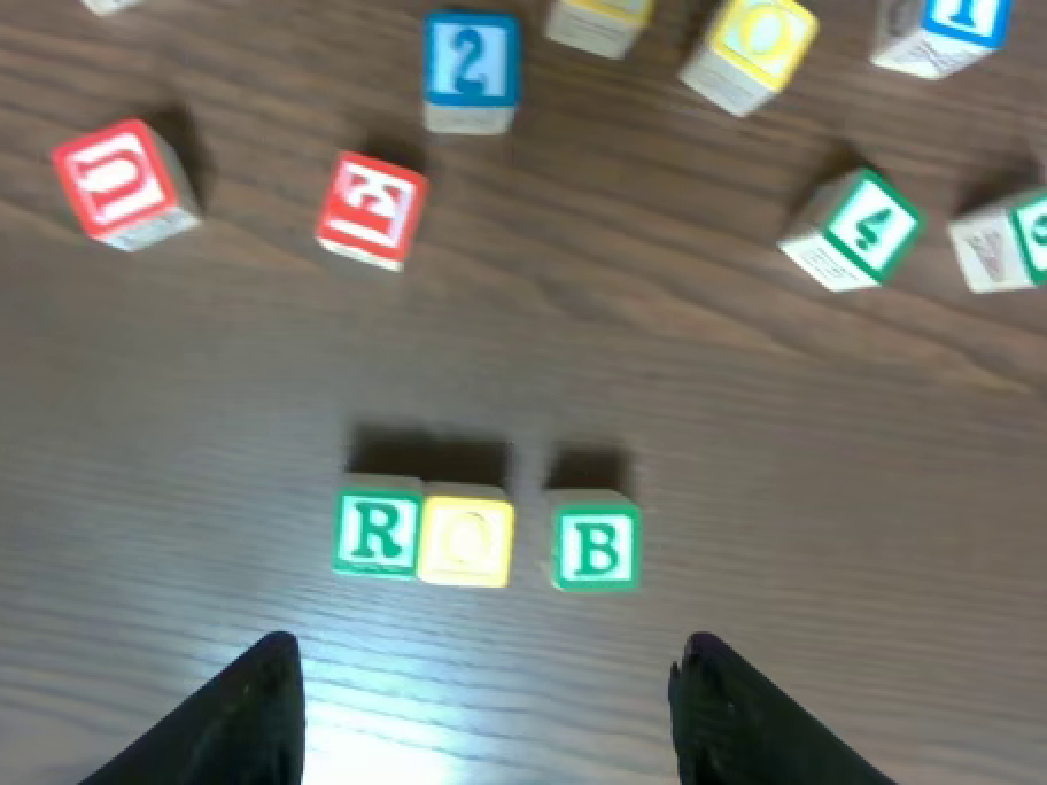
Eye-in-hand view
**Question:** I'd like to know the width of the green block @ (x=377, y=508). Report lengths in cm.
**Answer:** 2.8 centimeters

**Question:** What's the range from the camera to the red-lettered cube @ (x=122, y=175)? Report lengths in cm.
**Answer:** 23.5 centimeters

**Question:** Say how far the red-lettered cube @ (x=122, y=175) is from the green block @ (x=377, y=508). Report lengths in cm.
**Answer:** 13.4 centimeters

